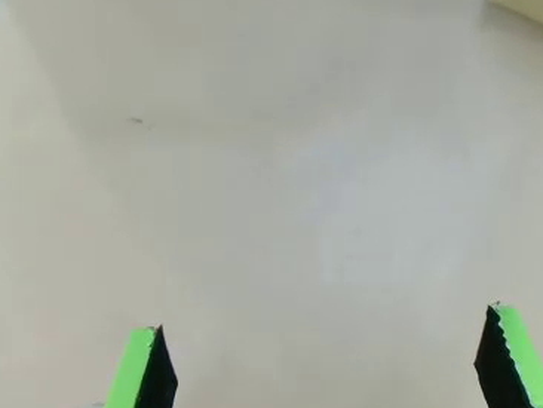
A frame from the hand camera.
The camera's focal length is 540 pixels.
Input: how far apart the spot at (416,343) and the spot at (98,174)
[cm]
Output: They're about 23.1 centimetres apart.
Input: Could you estimate how far the spot at (416,343) is from the camera (cm)?
Output: Its depth is about 30.8 centimetres.
Input: I'm wondering how far the spot at (110,343) is from the spot at (261,223). [cm]
Output: Looks like 12.5 centimetres.
Input: How far is the spot at (287,153) located from the spot at (49,0) (cm)?
Output: Just about 22.9 centimetres.
Input: Please tell me the depth of the spot at (49,0) as seen from the camera. [cm]
Output: Approximately 38.0 centimetres.
Input: What's the distance from my viewpoint to the spot at (261,223) (cm)?
Output: Looks like 33.1 centimetres.
Input: please estimate depth for the spot at (309,325)
[cm]
Output: Somewhere near 31.7 centimetres.
Input: Tell me how far into the scene the spot at (110,343) sits, measured from the camera. [cm]
Output: Close to 32.8 centimetres.
